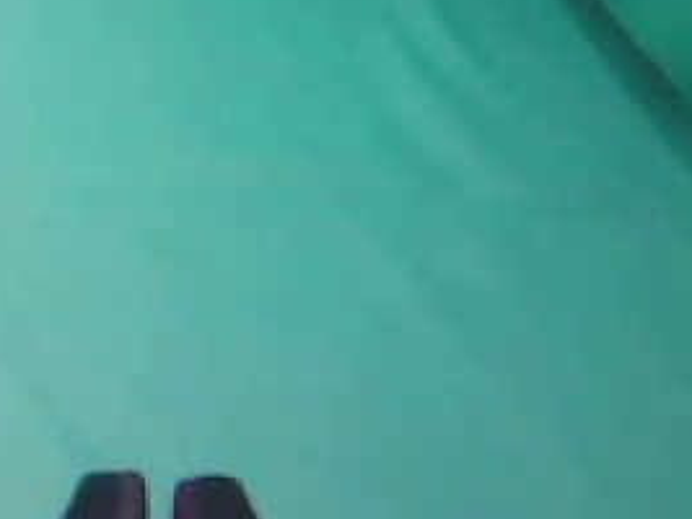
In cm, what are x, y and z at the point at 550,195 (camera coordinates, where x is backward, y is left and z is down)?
(-41.8, -6.3, -2.0)

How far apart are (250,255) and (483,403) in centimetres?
7.8

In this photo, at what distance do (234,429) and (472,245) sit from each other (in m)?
0.110

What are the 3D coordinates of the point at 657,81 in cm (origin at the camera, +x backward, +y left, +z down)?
(-48.8, -11.1, -6.5)

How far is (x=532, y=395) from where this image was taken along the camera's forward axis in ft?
1.134

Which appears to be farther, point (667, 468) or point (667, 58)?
point (667, 58)

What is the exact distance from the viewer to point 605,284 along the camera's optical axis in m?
0.387

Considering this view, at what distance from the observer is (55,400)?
312 millimetres

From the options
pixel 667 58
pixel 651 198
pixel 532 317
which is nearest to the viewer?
pixel 532 317

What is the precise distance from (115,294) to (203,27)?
0.510 ft

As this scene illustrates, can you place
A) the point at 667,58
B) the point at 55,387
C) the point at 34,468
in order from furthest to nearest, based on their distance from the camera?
1. the point at 667,58
2. the point at 55,387
3. the point at 34,468

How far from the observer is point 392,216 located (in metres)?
0.395

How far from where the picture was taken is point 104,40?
0.448m

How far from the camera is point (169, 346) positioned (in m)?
0.334

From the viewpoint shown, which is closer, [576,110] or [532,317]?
[532,317]

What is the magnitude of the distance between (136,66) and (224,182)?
7.2 centimetres

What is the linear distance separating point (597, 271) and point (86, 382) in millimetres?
158

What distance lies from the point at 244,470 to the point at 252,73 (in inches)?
7.18

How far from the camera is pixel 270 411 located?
323 millimetres

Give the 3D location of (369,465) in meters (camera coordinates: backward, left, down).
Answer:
(-0.316, -0.005, 0.050)

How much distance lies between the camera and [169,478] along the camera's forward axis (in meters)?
0.300

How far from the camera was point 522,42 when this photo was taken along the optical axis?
49.5 cm
